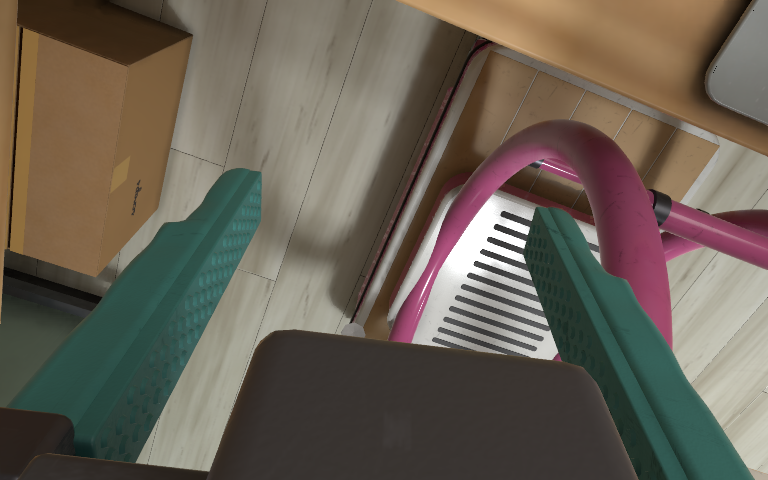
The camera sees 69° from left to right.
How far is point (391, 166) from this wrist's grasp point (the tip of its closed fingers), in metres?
1.090

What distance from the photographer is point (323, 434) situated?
4.0 cm

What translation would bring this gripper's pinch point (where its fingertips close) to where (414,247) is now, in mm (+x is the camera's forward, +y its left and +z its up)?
(937, -57, -23)

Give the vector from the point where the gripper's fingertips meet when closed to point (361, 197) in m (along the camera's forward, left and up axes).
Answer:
(1.117, 0.056, 0.090)

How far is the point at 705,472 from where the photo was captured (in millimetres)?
82

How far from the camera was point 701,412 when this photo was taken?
0.094 m

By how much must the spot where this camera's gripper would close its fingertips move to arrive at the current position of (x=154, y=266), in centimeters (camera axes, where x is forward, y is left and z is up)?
(-5.6, 5.0, -1.3)

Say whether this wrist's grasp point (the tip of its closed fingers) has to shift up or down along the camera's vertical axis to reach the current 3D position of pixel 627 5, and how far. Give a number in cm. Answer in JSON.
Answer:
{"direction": "up", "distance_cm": 14.3}

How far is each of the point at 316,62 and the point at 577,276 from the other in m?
1.094

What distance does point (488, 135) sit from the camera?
100.9cm

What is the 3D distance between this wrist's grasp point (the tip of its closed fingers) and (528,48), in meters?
0.256

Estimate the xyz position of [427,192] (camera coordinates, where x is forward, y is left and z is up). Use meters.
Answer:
(1.067, -0.083, 0.091)

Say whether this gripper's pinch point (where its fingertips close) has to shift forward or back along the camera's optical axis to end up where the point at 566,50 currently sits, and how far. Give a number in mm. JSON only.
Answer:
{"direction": "forward", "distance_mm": 205}

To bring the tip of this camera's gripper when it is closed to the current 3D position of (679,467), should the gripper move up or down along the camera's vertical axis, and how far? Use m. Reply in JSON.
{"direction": "down", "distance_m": 0.042}

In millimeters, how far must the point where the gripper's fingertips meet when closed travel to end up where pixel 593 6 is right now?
273

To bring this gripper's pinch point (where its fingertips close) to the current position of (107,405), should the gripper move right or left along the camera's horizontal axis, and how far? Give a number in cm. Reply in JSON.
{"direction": "left", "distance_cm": 4.4}

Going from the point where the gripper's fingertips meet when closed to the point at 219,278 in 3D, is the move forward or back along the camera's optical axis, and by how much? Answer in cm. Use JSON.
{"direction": "back", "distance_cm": 3.8}

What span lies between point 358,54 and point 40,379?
3.683ft

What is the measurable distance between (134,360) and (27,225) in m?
1.093

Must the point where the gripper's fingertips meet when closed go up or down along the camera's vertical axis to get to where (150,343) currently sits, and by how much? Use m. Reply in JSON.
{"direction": "down", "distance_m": 0.025}
